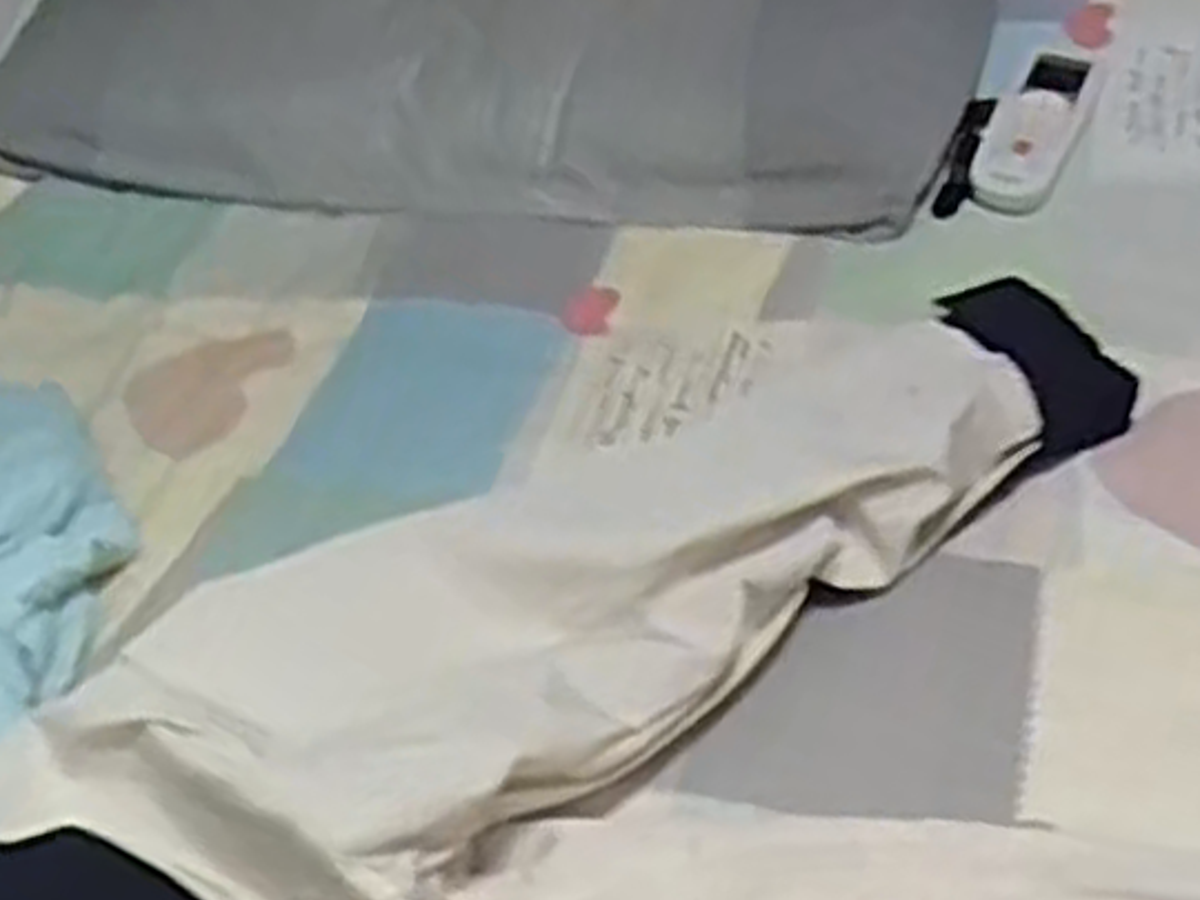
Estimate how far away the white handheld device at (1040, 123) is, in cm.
102.8
